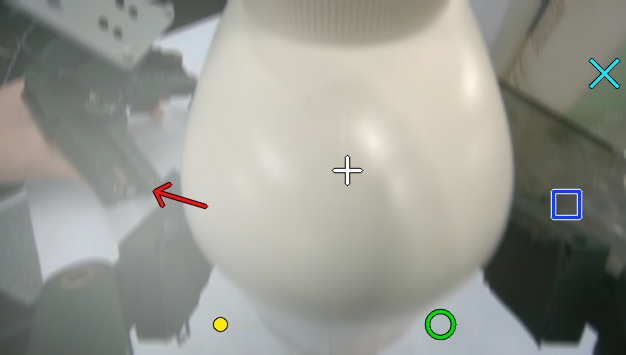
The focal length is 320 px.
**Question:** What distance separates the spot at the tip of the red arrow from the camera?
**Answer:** Approx. 20.6 centimeters.

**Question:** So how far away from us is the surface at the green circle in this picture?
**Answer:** Approx. 19.0 centimeters.

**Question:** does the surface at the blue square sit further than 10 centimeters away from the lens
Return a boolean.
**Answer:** True

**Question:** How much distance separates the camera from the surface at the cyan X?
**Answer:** Approx. 15.3 centimeters.

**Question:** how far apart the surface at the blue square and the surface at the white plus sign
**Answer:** Approx. 20.9 centimeters.

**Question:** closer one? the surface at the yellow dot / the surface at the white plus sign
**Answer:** The surface at the white plus sign.

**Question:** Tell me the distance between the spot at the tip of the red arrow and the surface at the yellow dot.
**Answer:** Approx. 9.3 centimeters.

